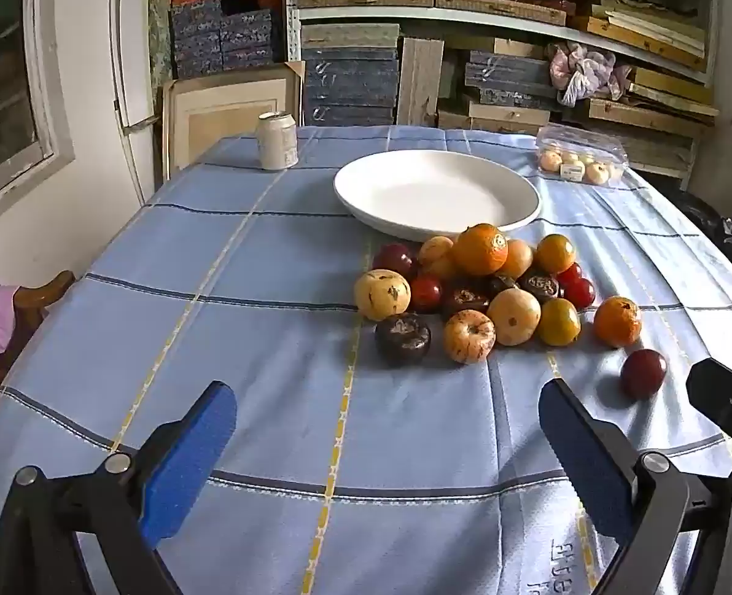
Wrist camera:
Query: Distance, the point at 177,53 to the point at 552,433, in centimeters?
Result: 192.7 cm
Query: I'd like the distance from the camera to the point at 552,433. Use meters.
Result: 0.096 m
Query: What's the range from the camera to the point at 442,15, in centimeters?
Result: 111.2 cm
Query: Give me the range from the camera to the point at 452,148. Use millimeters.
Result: 663 mm
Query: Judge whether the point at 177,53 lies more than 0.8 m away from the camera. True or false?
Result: true
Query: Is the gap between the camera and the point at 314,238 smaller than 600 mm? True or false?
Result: true
